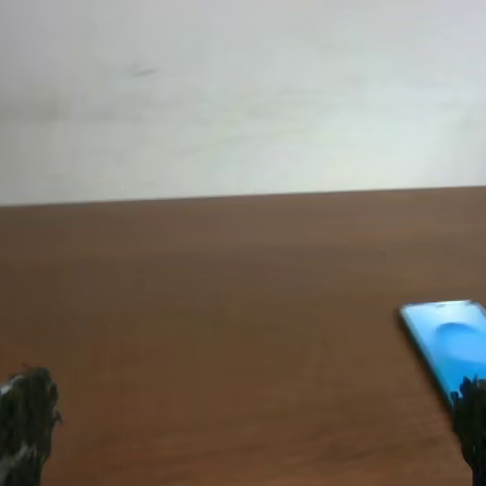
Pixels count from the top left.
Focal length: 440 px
The phone: nearer than 20 in to the end effector's fingertips? Answer yes or no. Yes
